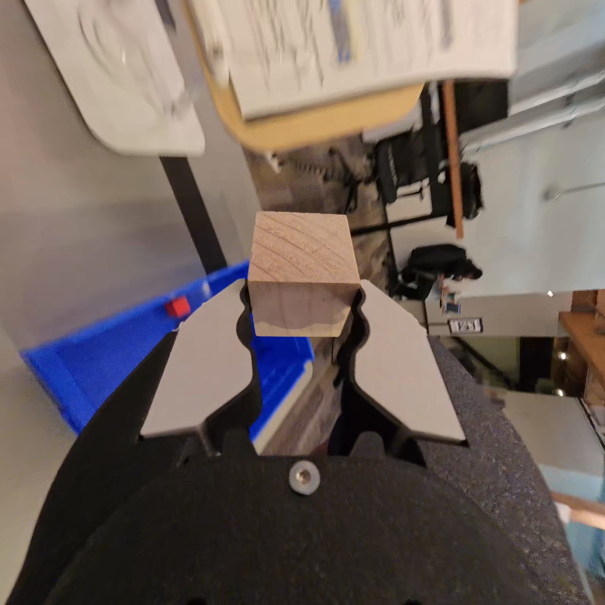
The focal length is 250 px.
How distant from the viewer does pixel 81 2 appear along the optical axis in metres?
0.28

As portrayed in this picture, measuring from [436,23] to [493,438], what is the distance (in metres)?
0.41

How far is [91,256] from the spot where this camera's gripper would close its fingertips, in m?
0.27

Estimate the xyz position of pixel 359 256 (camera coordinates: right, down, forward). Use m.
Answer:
(0.704, -0.571, 3.140)

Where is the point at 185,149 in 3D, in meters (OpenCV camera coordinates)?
(-0.175, -0.228, 0.380)

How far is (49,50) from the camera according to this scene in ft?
0.85

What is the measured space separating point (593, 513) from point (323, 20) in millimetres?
4746

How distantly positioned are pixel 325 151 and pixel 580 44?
2.45 m

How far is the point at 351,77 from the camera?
10.39 inches

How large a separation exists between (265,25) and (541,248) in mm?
4682

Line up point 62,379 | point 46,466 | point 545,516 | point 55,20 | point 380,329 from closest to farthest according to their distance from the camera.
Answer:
point 545,516, point 380,329, point 62,379, point 46,466, point 55,20

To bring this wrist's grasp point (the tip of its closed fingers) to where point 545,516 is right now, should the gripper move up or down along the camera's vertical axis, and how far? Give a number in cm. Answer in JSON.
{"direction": "down", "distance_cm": 5.1}

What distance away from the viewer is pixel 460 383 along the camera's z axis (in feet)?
0.24

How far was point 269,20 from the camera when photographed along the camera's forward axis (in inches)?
9.18

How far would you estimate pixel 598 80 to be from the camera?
8.478 feet

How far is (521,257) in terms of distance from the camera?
363.6cm

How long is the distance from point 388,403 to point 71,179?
1.209ft

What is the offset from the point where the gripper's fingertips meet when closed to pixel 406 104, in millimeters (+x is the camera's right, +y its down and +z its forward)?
(116, -214, 144)

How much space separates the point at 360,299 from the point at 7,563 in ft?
1.21

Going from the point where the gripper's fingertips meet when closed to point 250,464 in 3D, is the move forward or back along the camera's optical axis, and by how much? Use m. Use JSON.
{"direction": "back", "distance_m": 0.092}

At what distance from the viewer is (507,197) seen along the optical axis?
11.231 ft

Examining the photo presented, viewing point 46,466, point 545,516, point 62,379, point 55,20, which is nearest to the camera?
point 545,516

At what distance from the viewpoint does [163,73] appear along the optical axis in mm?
358

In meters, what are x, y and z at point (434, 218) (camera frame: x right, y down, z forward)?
(0.757, -0.483, 1.454)

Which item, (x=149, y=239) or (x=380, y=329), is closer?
(x=380, y=329)

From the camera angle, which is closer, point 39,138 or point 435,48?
point 39,138

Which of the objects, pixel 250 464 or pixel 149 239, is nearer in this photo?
pixel 250 464
